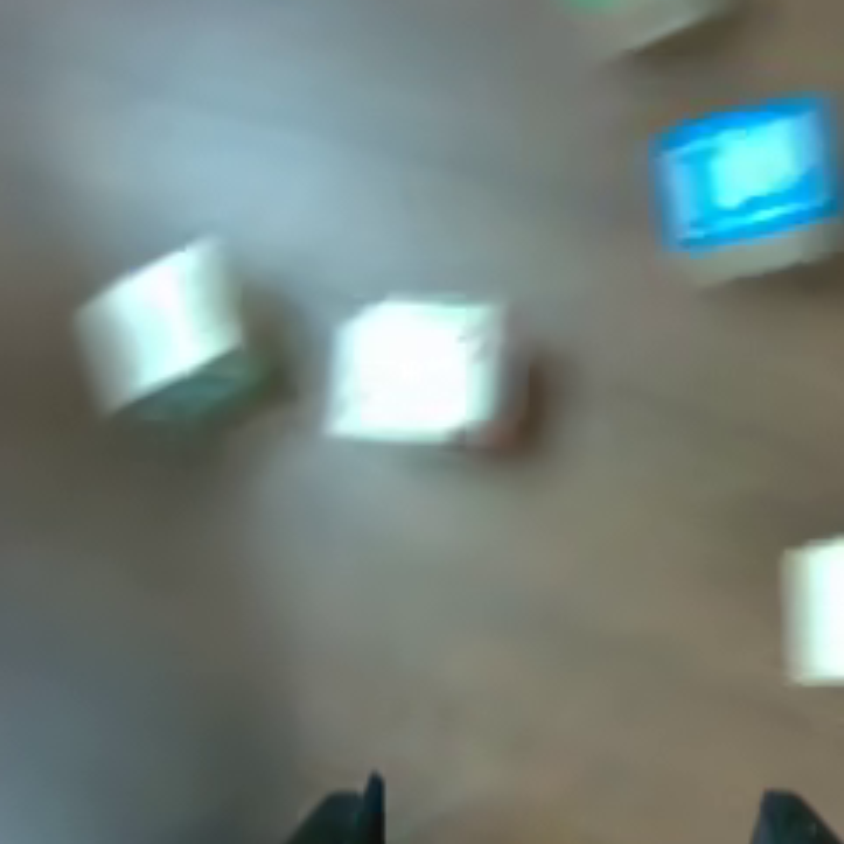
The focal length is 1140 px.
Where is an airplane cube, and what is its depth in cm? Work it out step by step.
Location: (176, 365)
Edge pixels: (142, 268), (192, 417)
Apparent size = √((192 − 142)² + (417 − 268)²) = 157 px
Physical size ≈ 4.2 cm
Distance = focal length × physical size ÷ apparent size = 1140 × 4.2 ÷ 157 = 30.5 cm
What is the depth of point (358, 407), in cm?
27.0
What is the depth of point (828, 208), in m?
0.256
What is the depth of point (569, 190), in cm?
29.6
